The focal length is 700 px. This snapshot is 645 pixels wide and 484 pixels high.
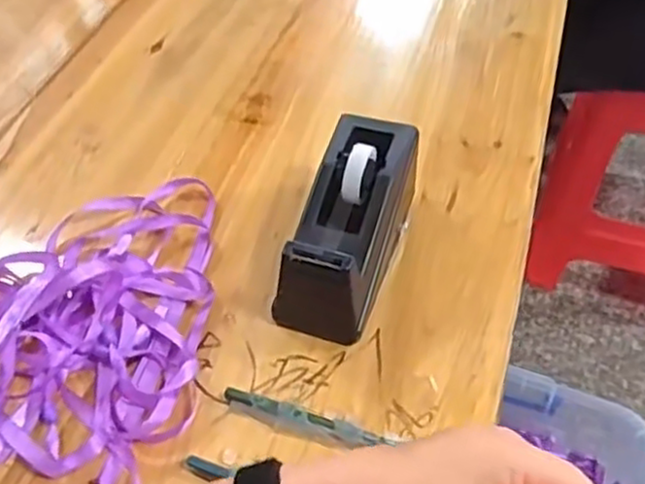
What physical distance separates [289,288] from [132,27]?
0.428m

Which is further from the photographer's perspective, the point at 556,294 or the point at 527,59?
the point at 556,294

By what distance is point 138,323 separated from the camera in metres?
0.451

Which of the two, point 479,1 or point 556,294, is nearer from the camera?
point 479,1

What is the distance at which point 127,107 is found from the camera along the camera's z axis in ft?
2.055

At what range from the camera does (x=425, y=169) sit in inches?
22.16

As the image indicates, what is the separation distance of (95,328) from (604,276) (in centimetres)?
118.5

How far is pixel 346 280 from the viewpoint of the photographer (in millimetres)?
418

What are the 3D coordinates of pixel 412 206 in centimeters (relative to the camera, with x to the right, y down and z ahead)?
(6.7, -2.7, 53.5)

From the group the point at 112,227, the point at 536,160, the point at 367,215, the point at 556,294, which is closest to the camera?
the point at 367,215

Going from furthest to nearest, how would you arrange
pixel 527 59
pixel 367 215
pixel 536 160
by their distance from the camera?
pixel 527 59 > pixel 536 160 > pixel 367 215

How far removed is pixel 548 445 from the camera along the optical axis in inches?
39.18

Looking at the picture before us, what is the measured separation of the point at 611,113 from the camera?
1.170m

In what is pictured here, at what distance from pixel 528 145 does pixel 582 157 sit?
2.239ft

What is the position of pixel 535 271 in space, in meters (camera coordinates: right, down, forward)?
(0.386, 0.053, 1.313)

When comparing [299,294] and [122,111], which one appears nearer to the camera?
[299,294]

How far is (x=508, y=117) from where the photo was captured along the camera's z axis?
60.6 centimetres

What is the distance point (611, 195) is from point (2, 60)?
1.312 meters

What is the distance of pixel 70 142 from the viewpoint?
59.1 centimetres

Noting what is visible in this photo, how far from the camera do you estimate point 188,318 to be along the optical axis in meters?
0.460

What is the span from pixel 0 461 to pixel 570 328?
3.764 ft

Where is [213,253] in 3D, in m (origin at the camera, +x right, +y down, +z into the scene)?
(-0.080, 0.008, 0.503)

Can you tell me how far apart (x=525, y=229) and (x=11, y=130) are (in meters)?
0.444
